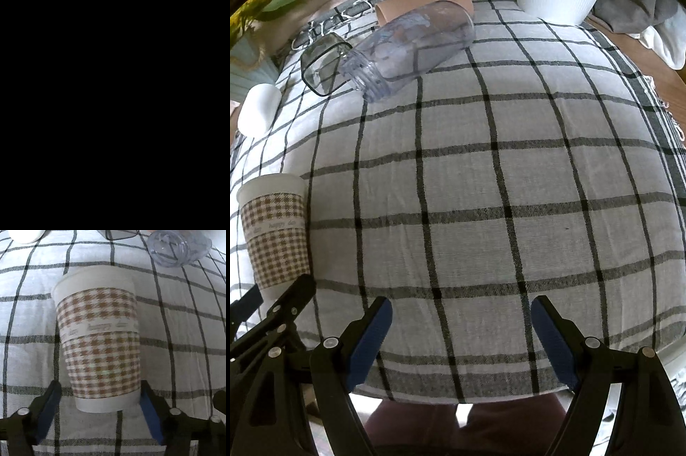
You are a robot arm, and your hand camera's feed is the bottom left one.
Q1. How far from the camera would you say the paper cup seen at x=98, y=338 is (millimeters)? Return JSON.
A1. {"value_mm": 88}

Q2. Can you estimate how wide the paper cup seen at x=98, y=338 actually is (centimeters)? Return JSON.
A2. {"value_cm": 5.5}

